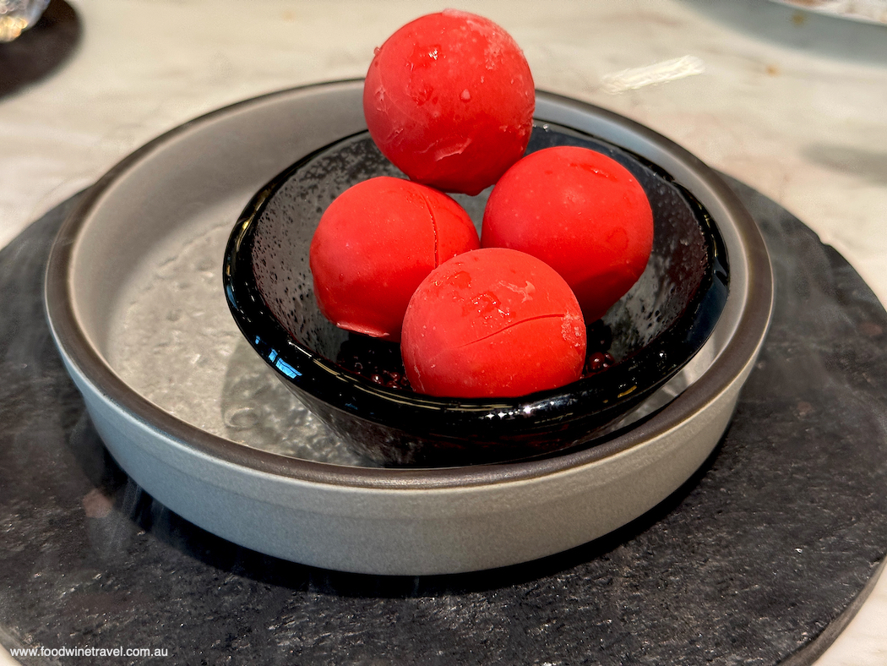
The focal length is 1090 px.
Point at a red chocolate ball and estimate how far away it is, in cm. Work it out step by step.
Position in the image: (450, 100)
Opposite edges: (427, 15), (476, 193)
Size in the image = √((476 - 427)² + (193 - 15)²) = 185 px
True size ≈ 4.3 cm
Distance from the camera = focal length × true size / size in the image = 1090 × 4.3 / 185 = 25.3 cm
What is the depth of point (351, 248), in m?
0.24
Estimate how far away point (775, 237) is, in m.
0.34
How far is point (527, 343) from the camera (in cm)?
22.4
